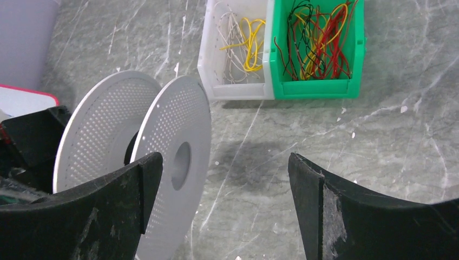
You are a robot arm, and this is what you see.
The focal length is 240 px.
Q1. Would the perforated flange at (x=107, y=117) survive a crop that discards everything to the left of the gripper?
A1. No.

Q2. Relative to the perforated flange, is a rightward gripper move in the camera view a move away from or toward it?
A2. Away from.

